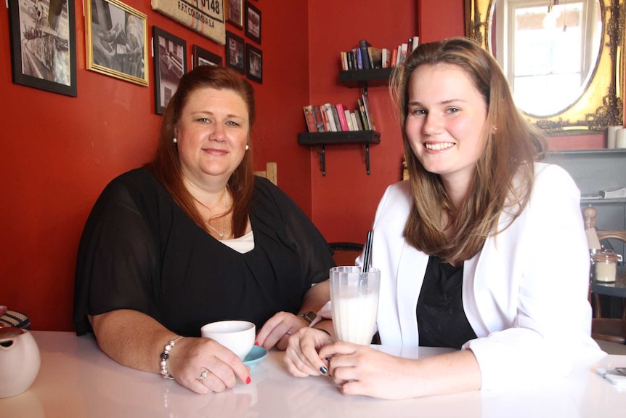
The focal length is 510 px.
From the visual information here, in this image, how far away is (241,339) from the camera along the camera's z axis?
1.05 meters

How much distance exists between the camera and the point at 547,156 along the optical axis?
57.3 inches

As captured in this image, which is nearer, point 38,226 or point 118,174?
point 38,226

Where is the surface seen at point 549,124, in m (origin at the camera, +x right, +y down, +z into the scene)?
(1.97, -0.70, 4.27)

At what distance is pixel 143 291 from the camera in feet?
4.62

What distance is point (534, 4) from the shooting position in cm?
424

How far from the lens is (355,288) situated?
1075 millimetres

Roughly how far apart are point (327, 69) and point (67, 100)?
3.20 m

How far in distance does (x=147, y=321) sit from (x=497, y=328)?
0.86 meters

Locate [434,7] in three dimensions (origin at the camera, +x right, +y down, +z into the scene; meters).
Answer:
(1.03, -1.70, 4.30)

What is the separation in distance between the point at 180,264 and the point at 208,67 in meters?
0.69

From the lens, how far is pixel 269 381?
1.02m

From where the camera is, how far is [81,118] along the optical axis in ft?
6.50

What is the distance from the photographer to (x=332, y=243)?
4059 mm

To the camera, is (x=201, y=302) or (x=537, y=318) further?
(x=201, y=302)

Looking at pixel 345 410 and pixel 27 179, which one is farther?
pixel 27 179

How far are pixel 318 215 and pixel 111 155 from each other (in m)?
2.91

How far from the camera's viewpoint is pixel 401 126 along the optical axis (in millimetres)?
1548

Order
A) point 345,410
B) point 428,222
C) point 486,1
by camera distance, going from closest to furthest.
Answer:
point 345,410 < point 428,222 < point 486,1

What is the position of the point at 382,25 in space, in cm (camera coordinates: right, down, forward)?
(63, -166, 464)

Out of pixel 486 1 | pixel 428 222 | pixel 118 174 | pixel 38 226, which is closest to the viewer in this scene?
pixel 428 222

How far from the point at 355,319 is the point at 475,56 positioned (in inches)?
30.1

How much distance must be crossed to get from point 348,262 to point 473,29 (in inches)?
88.9
